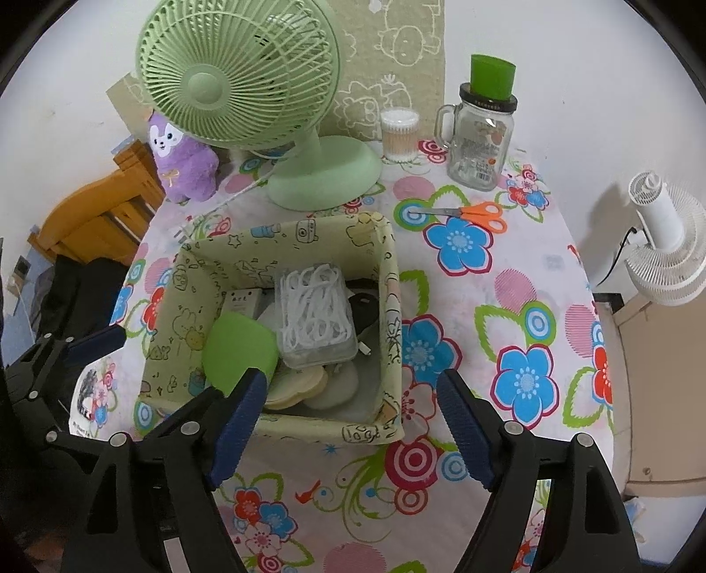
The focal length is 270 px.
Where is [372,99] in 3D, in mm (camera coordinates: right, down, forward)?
(34, -321, 343)

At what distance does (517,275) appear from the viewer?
26.3 cm

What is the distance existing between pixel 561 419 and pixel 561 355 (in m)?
0.067

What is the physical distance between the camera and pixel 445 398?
0.105 metres

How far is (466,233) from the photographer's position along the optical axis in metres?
0.296

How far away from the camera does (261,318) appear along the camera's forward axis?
0.247 meters

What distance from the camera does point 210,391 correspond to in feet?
0.393

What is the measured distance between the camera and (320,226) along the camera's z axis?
20.2cm

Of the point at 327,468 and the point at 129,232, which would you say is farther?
the point at 129,232

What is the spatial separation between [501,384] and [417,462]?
104 millimetres

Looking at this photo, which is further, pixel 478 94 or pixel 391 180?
pixel 391 180

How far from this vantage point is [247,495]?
0.201 metres

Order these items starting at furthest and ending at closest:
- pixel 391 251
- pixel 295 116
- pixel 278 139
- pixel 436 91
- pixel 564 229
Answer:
pixel 436 91
pixel 564 229
pixel 278 139
pixel 295 116
pixel 391 251

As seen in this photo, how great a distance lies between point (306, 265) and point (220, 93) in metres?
0.177

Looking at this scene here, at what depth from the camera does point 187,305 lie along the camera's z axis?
0.718ft

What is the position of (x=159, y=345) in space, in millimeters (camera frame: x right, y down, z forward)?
(-159, 36, 183)

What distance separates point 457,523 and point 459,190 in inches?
15.41

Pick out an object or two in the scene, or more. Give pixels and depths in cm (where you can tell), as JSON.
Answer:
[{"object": "green case", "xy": [241, 351], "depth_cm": 21.2}, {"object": "white fan", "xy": [666, 251]}]
